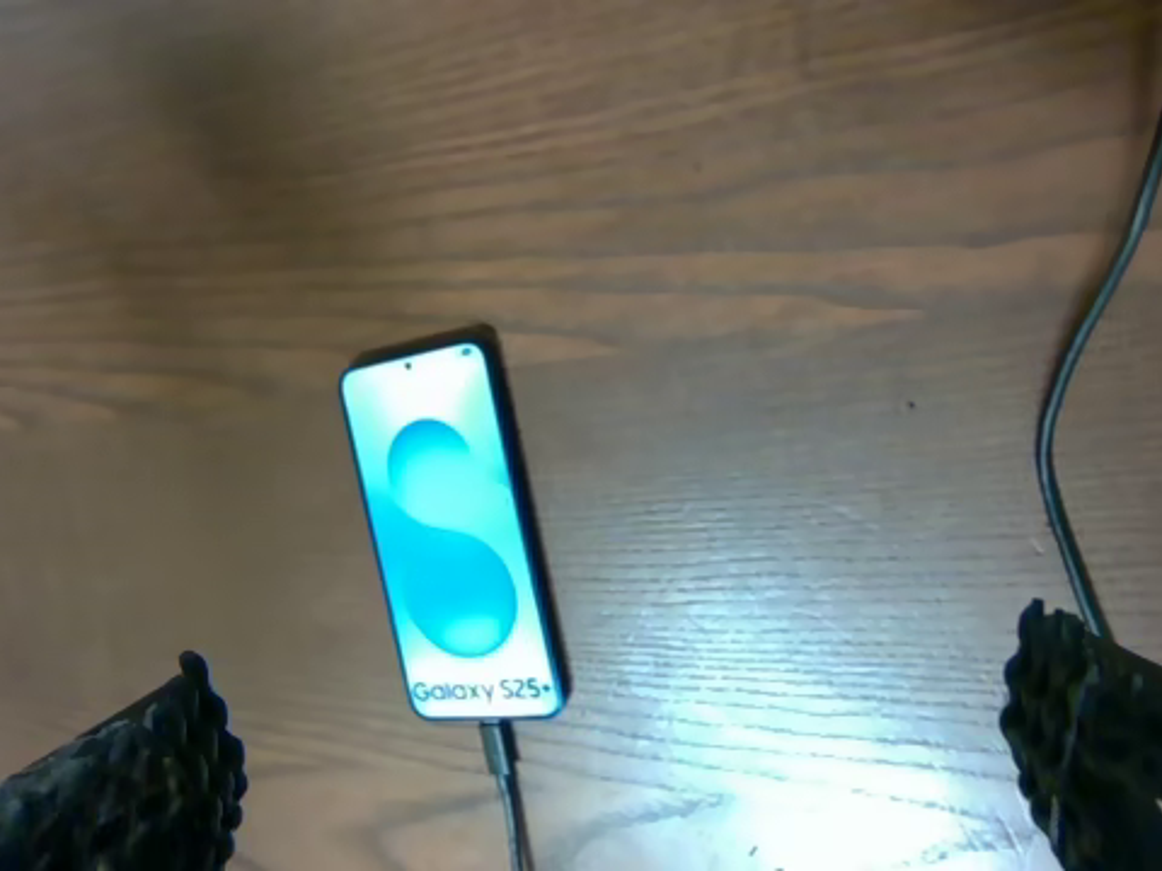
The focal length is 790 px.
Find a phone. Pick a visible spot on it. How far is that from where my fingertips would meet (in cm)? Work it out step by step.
Where the fingertips would meet: pixel (591, 720), depth: about 9.5 cm
Phone: pixel (424, 388), depth: about 32.0 cm
Ahead = object depth - fingertip depth = 32.0 - 9.5 = 22.5 cm
Right of the fingertips: about -6.8 cm
Down from the fingertips: about -5.3 cm
Straight-line distance = sqrt(ahead^2 + right^2 + down^2) = sqrt(22.5^2 + (-6.8)^2 + (-5.3)^2) = 24.1 cm
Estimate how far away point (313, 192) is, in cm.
33.7
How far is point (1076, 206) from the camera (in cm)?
24.2
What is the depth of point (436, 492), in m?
0.325
